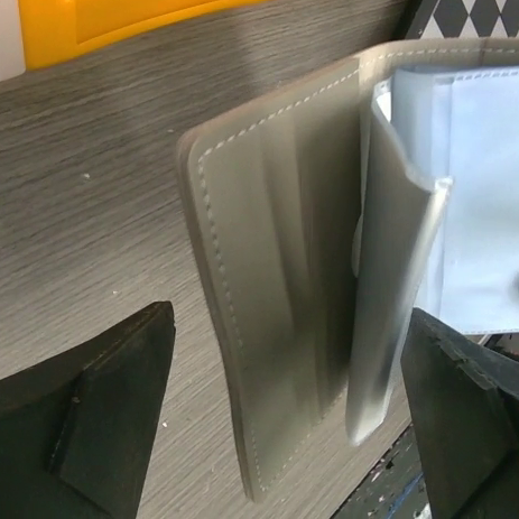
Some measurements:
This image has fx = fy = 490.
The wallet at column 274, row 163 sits 6.2 cm from the gripper's fingertips.
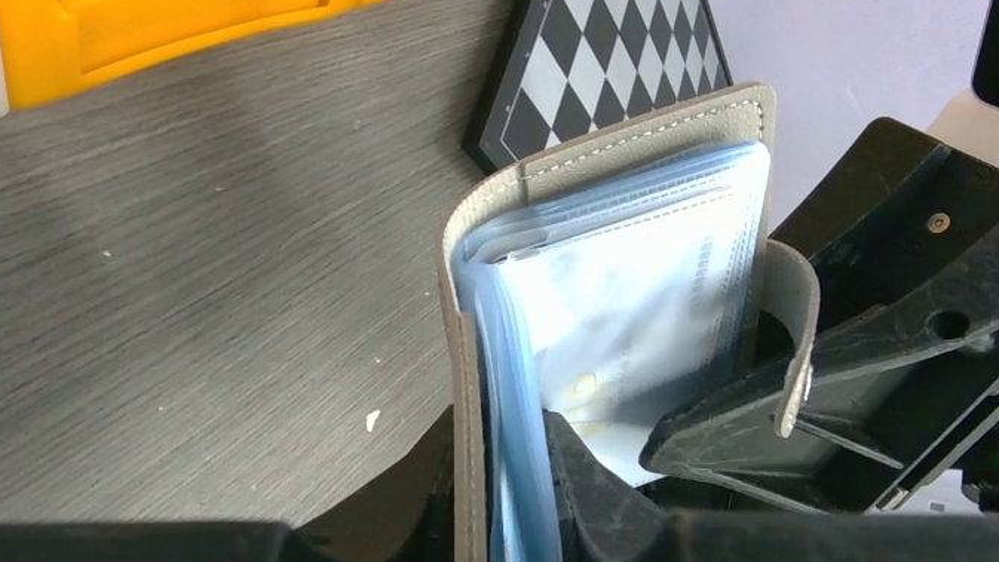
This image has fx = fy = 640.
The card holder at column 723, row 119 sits 8.1 cm from the gripper's fingertips.
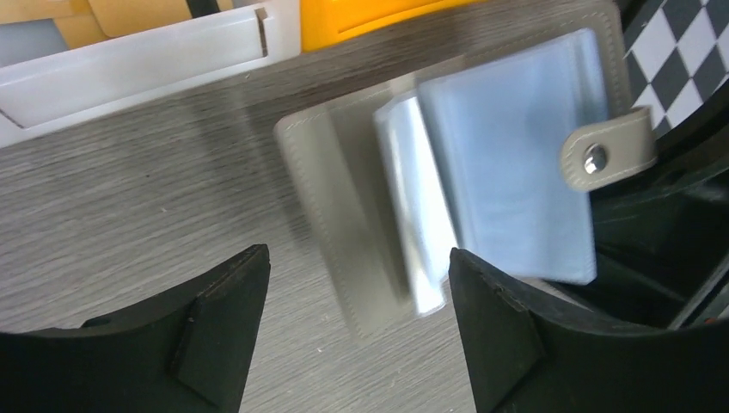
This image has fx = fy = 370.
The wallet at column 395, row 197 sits 2.7 cm from the gripper's fingertips.
